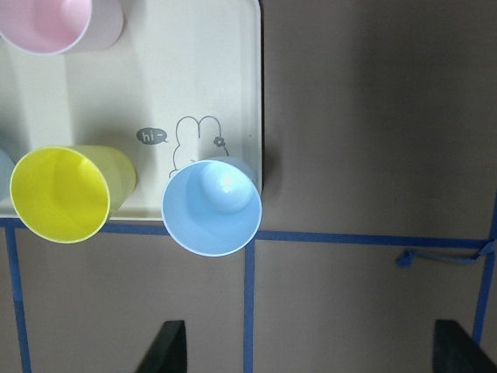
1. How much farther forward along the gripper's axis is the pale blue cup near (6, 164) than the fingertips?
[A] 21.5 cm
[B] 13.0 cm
A
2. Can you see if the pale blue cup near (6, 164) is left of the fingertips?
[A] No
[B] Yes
B
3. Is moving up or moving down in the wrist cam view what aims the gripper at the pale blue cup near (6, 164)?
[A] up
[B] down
A
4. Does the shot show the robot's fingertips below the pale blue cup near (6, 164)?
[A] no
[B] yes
B
